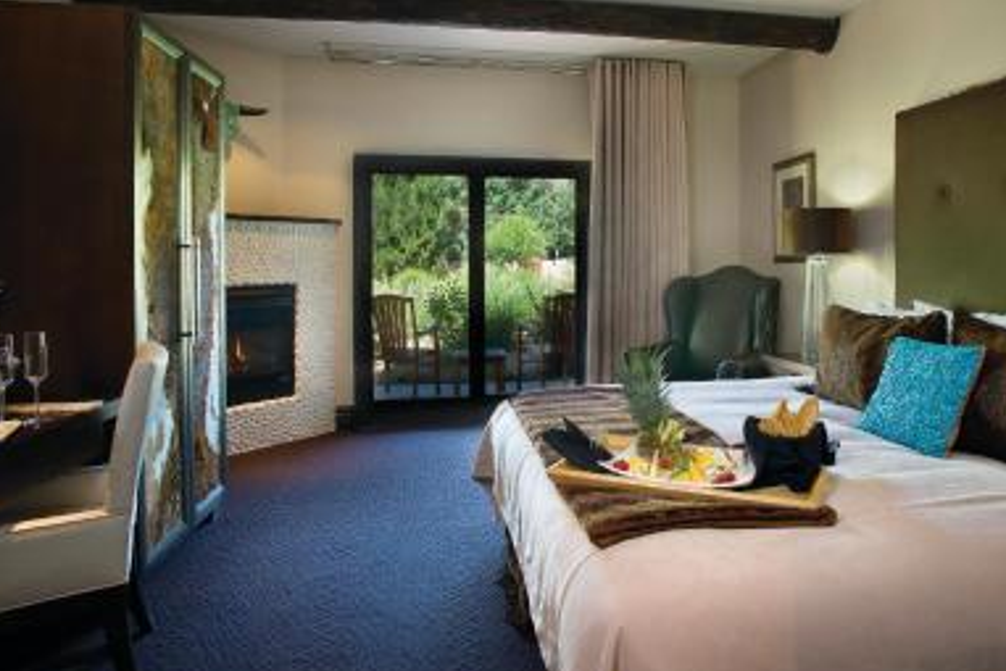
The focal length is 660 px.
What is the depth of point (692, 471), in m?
1.681
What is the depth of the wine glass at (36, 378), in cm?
192.7
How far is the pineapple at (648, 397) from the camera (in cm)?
172.5
